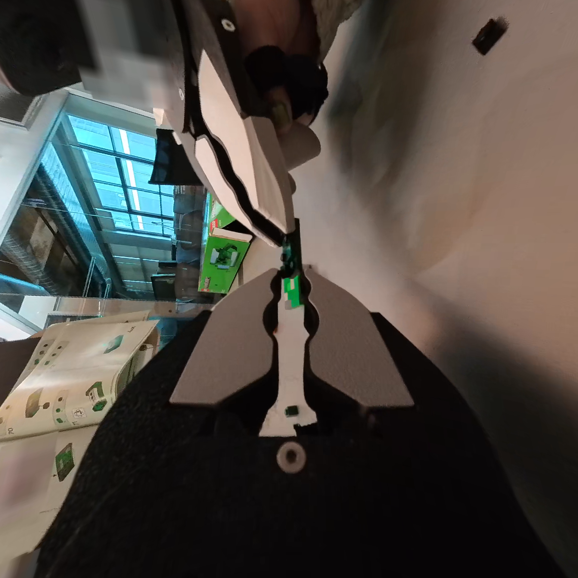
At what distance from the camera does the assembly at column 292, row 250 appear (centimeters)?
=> 13.4cm
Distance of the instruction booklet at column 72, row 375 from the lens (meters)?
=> 0.365m
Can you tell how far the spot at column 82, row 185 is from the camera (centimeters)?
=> 422.9cm
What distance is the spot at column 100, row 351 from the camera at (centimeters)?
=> 39.8cm
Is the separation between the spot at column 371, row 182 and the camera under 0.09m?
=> no
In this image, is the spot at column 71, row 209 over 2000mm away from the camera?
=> yes
